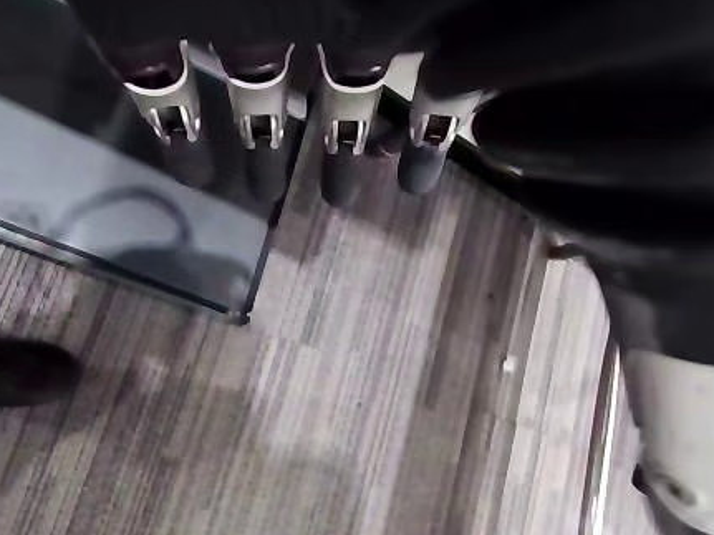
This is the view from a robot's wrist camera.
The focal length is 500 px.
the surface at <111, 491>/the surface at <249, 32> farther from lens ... The surface at <111, 491>.
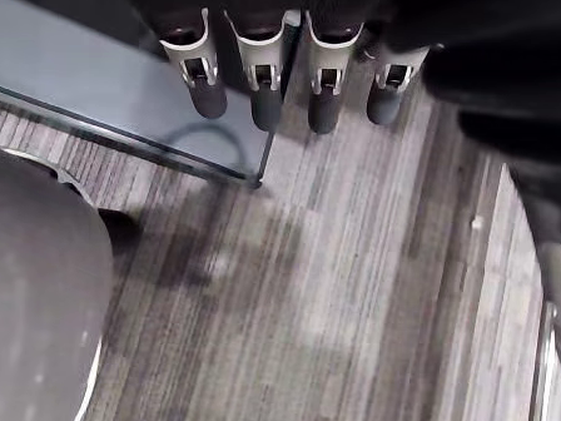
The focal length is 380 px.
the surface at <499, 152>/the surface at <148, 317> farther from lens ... The surface at <148, 317>.
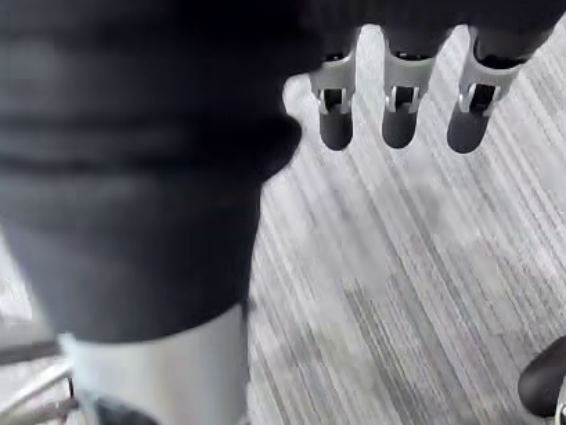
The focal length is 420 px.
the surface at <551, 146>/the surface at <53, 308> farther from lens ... The surface at <551, 146>.
